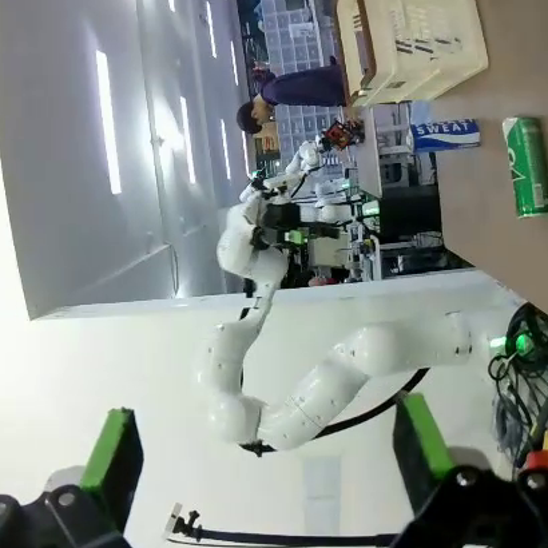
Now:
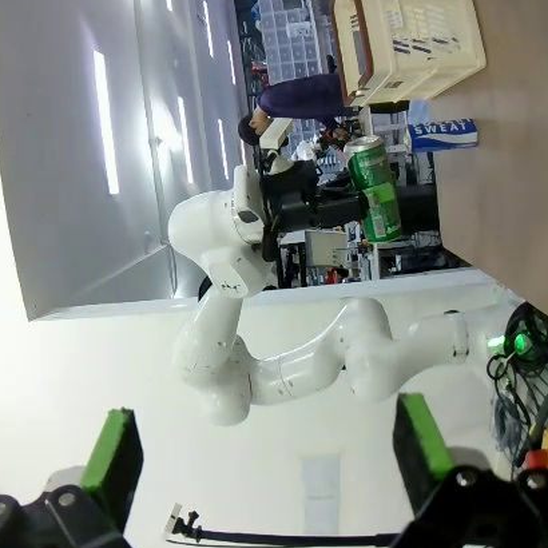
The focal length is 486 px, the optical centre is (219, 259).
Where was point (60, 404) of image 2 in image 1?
[61, 403]
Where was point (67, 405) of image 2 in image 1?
[68, 405]
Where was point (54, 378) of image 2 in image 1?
[55, 378]
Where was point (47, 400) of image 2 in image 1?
[48, 399]
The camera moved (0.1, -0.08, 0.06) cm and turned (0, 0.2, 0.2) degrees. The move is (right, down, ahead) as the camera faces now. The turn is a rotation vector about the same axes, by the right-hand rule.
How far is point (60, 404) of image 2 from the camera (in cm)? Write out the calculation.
Match in image 1: (61, 403)
Lens distortion: too large to triangulate
Estimated depth: about 178.6 cm
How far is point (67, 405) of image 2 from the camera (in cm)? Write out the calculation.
Match in image 1: (68, 405)
Lens distortion: too large to triangulate
Estimated depth: about 177.5 cm
